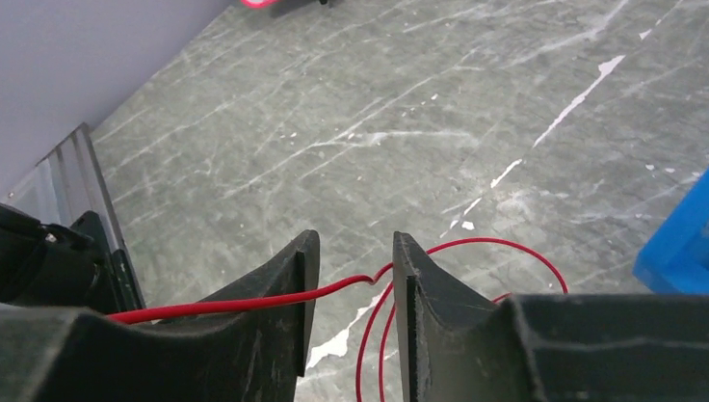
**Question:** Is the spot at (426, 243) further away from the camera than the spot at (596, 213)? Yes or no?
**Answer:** yes

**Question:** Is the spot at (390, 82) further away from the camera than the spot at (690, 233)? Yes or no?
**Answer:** yes

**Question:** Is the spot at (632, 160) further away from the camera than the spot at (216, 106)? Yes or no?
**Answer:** no

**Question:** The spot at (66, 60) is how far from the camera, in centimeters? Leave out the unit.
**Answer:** 56.6

